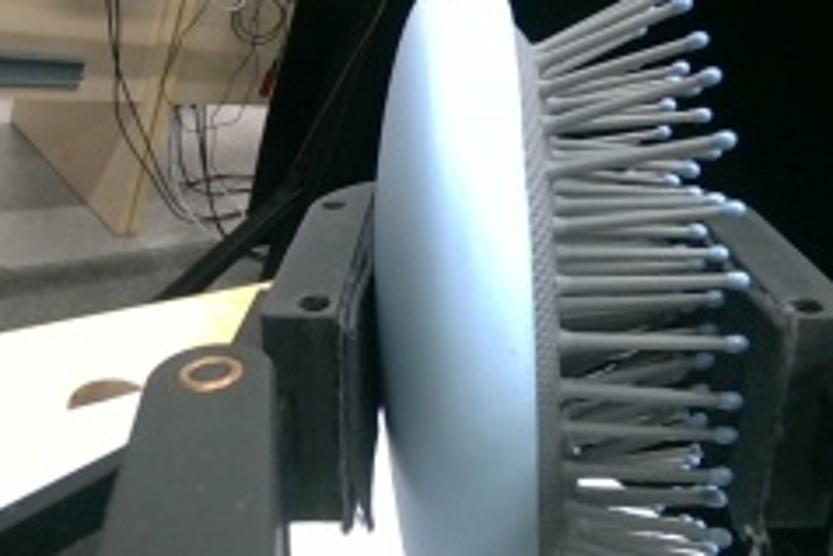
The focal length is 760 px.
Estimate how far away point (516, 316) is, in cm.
7.8
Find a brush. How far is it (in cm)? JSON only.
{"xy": [554, 271], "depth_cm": 8.6}
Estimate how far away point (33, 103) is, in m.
1.863
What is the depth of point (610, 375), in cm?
8.7
